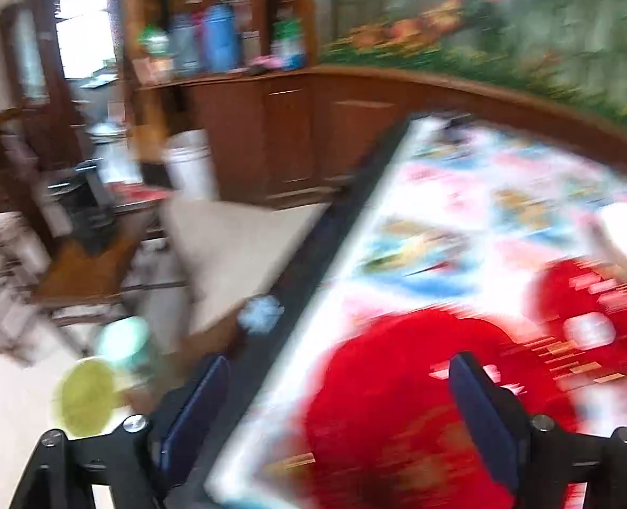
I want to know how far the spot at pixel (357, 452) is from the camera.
approx. 20.0 centimetres
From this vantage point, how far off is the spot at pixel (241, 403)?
approx. 24.0 centimetres
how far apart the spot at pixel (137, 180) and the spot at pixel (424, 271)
approx. 235.8 centimetres
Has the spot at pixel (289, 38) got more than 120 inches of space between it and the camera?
no
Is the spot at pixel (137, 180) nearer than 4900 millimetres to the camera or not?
yes
